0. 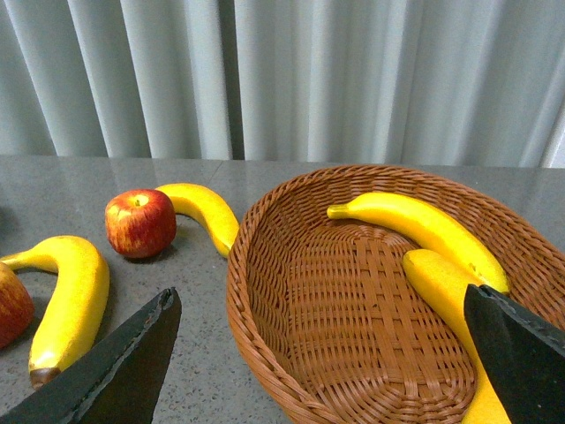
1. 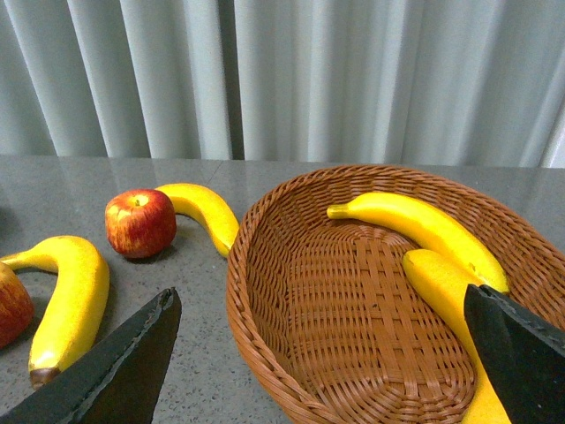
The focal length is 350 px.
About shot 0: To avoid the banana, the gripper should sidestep right.
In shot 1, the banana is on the left.
